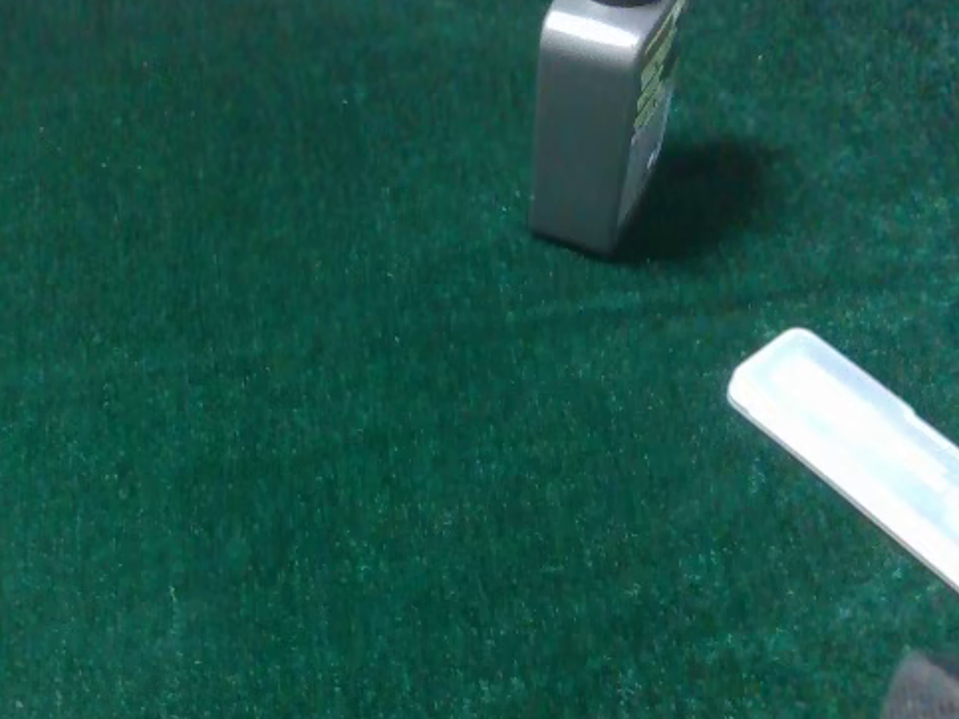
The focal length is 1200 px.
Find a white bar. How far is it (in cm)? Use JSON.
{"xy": [801, 392], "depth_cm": 41.4}
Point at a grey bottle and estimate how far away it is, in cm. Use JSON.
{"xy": [606, 40], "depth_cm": 38.9}
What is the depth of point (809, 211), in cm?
47.2
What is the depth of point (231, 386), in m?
0.450
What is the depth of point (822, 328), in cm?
44.2
